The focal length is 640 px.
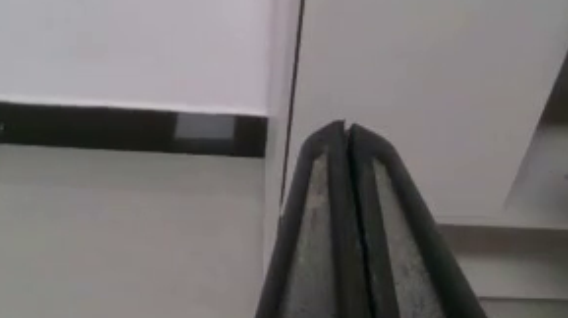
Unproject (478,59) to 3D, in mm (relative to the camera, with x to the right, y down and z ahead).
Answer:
(190, -98, 626)

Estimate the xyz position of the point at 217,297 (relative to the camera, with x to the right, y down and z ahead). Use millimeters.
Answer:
(-90, 181, 823)

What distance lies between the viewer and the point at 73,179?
940 millimetres

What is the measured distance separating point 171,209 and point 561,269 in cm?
57.3

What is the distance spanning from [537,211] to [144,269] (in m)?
0.519

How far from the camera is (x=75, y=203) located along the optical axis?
0.910 meters

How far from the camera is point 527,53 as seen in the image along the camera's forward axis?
2.047 ft

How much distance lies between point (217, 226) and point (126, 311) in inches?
7.04

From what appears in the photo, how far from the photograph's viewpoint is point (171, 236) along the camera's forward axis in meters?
0.886

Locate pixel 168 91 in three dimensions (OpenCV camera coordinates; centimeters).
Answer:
(-17.8, -10.1, 95.9)

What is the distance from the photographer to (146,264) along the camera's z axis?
2.783 feet

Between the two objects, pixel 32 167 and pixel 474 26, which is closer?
pixel 474 26

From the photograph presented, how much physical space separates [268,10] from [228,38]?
0.071 meters

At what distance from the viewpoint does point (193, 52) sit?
922 millimetres

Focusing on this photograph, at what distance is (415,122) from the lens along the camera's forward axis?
2.193 feet

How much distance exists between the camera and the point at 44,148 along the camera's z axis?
98.1 centimetres

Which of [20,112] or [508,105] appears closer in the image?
[508,105]

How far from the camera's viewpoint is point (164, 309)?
0.799m

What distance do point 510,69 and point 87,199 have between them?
0.604m

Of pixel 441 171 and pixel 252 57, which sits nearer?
pixel 441 171

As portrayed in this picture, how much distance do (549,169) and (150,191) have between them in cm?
56.8
